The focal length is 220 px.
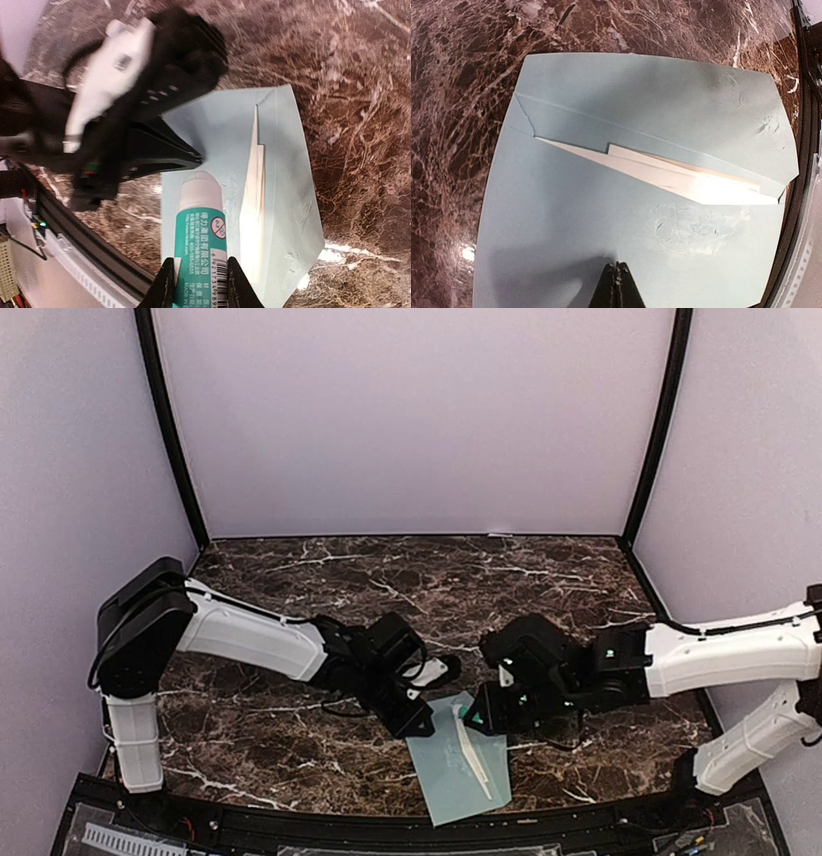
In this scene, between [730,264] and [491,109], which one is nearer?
[491,109]

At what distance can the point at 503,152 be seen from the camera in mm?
84

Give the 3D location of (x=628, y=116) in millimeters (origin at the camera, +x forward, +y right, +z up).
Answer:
(101, 8, 18)

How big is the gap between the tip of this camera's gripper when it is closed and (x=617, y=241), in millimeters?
15

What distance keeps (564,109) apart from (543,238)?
0.185ft

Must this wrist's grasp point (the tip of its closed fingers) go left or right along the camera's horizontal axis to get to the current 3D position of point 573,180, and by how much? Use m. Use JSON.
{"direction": "left", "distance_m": 0.018}

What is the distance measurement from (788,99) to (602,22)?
19.9 centimetres

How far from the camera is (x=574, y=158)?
9.3 cm

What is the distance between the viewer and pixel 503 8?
0.086 m

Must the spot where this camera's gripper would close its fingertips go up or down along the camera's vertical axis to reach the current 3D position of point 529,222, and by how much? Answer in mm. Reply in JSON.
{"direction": "up", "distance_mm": 26}

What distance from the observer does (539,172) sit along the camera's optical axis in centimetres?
8.8

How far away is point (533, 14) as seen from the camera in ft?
0.302

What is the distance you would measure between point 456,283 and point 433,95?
0.085 metres

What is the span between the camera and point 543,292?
83 mm

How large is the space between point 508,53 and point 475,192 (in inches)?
2.51

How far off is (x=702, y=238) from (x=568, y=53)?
0.401 feet

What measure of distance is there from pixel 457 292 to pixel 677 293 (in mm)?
116

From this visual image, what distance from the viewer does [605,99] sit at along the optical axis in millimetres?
97

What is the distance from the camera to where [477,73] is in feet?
0.269

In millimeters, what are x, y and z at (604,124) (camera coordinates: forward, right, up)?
(99, -3, 14)

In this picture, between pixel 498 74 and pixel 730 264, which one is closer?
pixel 498 74

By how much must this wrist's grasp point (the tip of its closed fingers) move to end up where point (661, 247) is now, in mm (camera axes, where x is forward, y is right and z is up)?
(12, 23, 7)

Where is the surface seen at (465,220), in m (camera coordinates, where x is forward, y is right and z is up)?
(0.076, -0.061, -0.028)

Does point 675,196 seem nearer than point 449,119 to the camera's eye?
No

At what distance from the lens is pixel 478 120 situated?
81 millimetres
